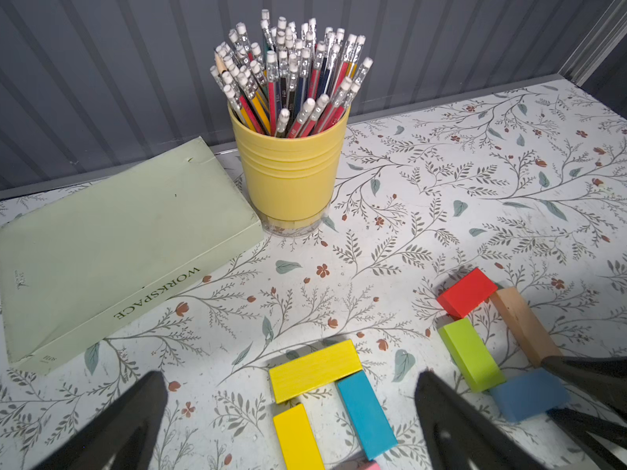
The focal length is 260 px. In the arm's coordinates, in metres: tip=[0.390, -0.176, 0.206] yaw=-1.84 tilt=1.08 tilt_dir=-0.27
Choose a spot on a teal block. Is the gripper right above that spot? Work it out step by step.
Teal block: pixel (376, 436)
Where the gripper would land: (289, 411)
Offset right in the picture ≈ 0.077 m
Offset up in the picture ≈ -0.018 m
Picture right, in the arm's axes = (cos(yaw), sin(yaw)) = (cos(-1.84), sin(-1.84)) = (-0.266, -0.964)
Picture up, in the arm's axes = (-sin(yaw), cos(yaw)) = (0.964, -0.266)
Move = offset right * picture right + offset up * picture up = 0.077 * (-0.266, -0.964) + (-0.018) * (0.964, -0.266) = (-0.038, -0.069) m
Target = tip + move = (0.390, -0.176) + (-0.038, -0.069) = (0.352, -0.245) m
Distance to move = sqrt((-0.038)^2 + (-0.069)^2) = 0.079 m
Lined up (within 0.02 m)? 0.079 >= 0.02, so no
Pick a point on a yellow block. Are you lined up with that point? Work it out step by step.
Yellow block: pixel (332, 363)
Where the gripper would land: (289, 411)
Offset right in the picture ≈ 0.043 m
Offset up in the picture ≈ 0.038 m
Picture right, in the arm's axes = (cos(yaw), sin(yaw)) = (cos(-1.84), sin(-1.84)) = (-0.266, -0.964)
Picture up, in the arm's axes = (-sin(yaw), cos(yaw)) = (0.964, -0.266)
Move = offset right * picture right + offset up * picture up = 0.043 * (-0.266, -0.964) + 0.038 * (0.964, -0.266) = (0.025, -0.052) m
Target = tip + move = (0.390, -0.176) + (0.025, -0.052) = (0.415, -0.228) m
Distance to move = sqrt(0.025^2 + (-0.052)^2) = 0.058 m
Lined up (within 0.02 m)? 0.058 >= 0.02, so no
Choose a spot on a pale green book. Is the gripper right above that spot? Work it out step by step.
Pale green book: pixel (102, 253)
Where the gripper would land: (289, 411)
Offset right in the picture ≈ -0.212 m
Offset up in the picture ≈ 0.142 m
Picture right, in the arm's axes = (cos(yaw), sin(yaw)) = (cos(-1.84), sin(-1.84)) = (-0.266, -0.964)
Picture up, in the arm's axes = (-sin(yaw), cos(yaw)) = (0.964, -0.266)
Move = offset right * picture right + offset up * picture up = -0.212 * (-0.266, -0.964) + 0.142 * (0.964, -0.266) = (0.193, 0.167) m
Target = tip + move = (0.390, -0.176) + (0.193, 0.167) = (0.583, -0.009) m
Distance to move = sqrt(0.193^2 + 0.167^2) = 0.255 m
Lined up (within 0.02 m)? 0.255 >= 0.02, so no
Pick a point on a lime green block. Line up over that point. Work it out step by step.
Lime green block: pixel (483, 376)
Where the gripper would land: (289, 411)
Offset right in the picture ≈ 0.187 m
Offset up in the picture ≈ 0.026 m
Picture right, in the arm's axes = (cos(yaw), sin(yaw)) = (cos(-1.84), sin(-1.84)) = (-0.266, -0.964)
Picture up, in the arm's axes = (-sin(yaw), cos(yaw)) = (0.964, -0.266)
Move = offset right * picture right + offset up * picture up = 0.187 * (-0.266, -0.964) + 0.026 * (0.964, -0.266) = (-0.025, -0.187) m
Target = tip + move = (0.390, -0.176) + (-0.025, -0.187) = (0.365, -0.363) m
Distance to move = sqrt((-0.025)^2 + (-0.187)^2) = 0.189 m
Lined up to begin with (within 0.02 m)? 0.189 >= 0.02, so no
